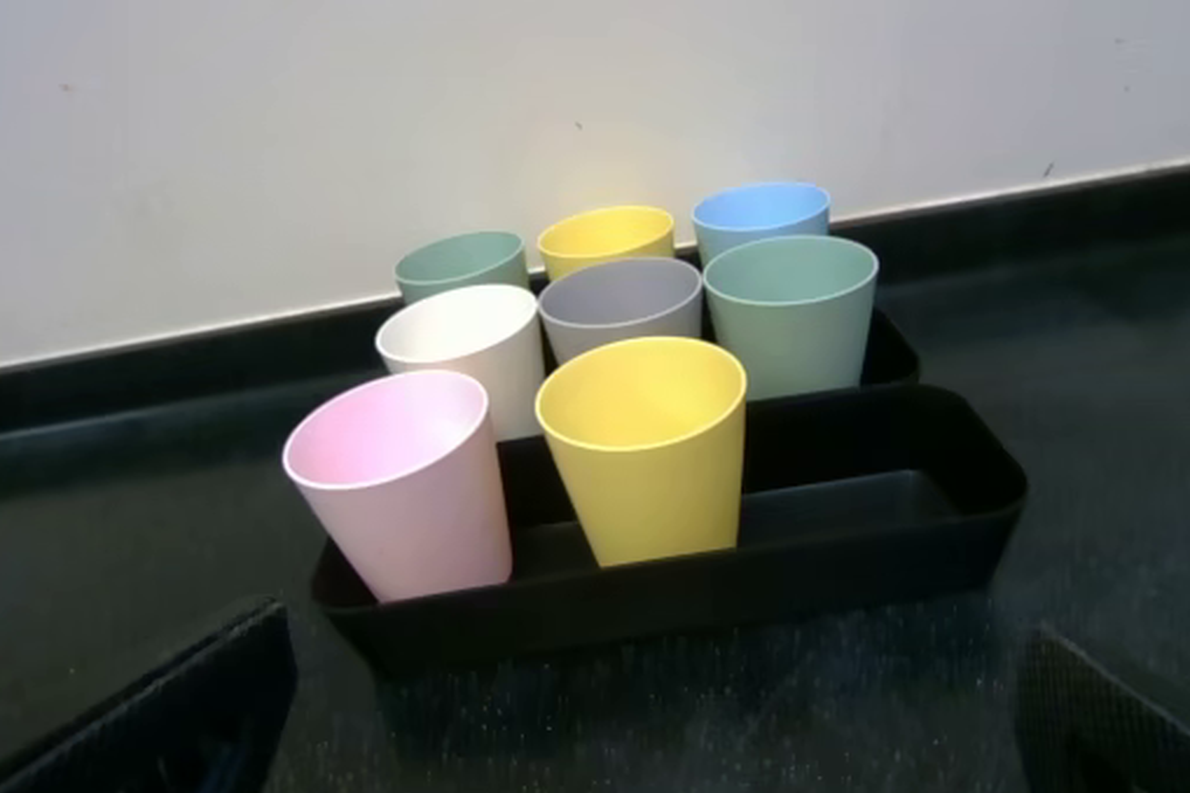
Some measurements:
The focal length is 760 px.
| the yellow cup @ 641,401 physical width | 6.7 centimeters |
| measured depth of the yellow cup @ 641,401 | 31.7 centimeters |
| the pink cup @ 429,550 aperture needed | 6.9 centimeters |
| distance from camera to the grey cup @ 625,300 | 39.2 centimeters |
